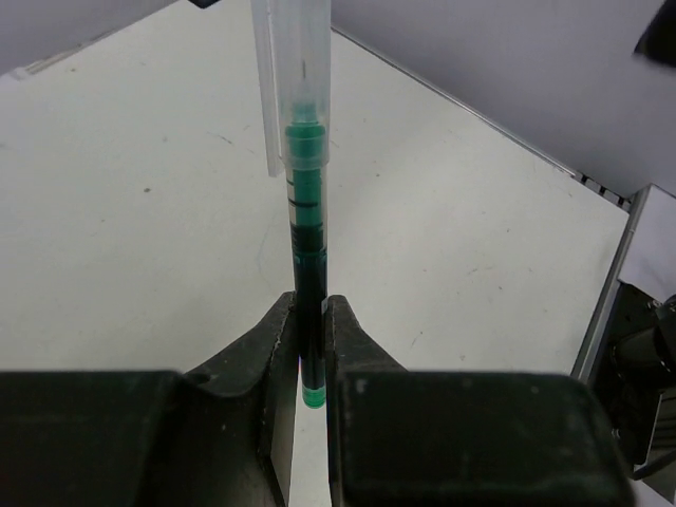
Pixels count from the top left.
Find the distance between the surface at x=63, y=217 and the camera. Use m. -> 0.416
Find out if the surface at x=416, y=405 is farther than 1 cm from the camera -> yes
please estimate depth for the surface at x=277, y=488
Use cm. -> 9.2
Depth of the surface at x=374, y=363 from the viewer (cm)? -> 8.4
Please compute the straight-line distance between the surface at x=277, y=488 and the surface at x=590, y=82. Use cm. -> 63.0
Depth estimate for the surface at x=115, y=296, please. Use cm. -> 38.9
